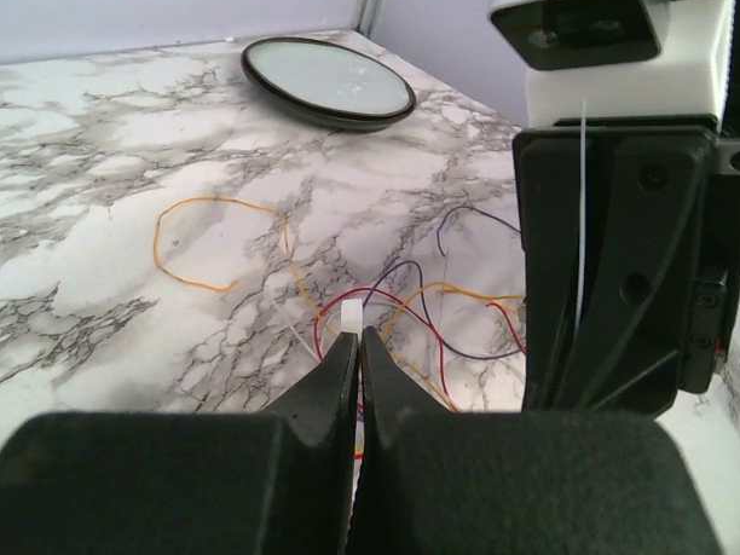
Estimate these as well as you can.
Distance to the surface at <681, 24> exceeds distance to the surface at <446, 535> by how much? Approximately 10.5 cm.
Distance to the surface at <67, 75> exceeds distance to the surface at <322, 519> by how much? Approximately 38.9 cm.
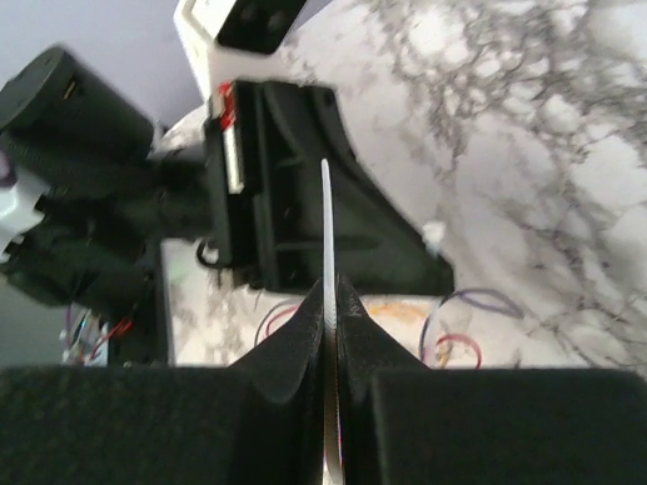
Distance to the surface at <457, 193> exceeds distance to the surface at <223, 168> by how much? Approximately 13.4 cm.
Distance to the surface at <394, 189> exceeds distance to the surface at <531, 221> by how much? Approximately 8.0 cm.
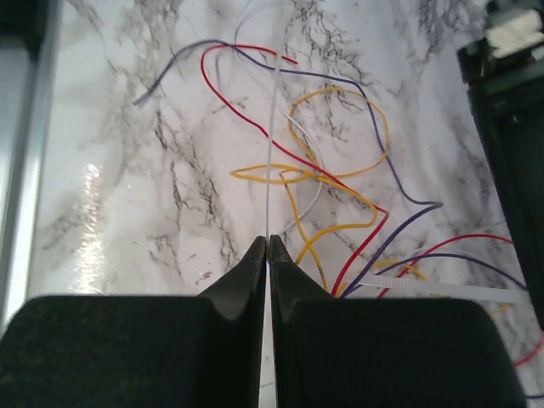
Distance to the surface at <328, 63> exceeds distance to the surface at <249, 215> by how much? Approximately 4.6 cm.
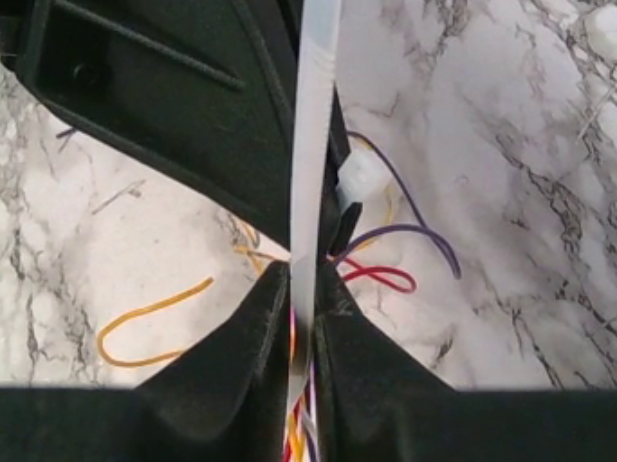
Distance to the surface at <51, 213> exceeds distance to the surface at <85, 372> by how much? Approximately 5.0 cm.
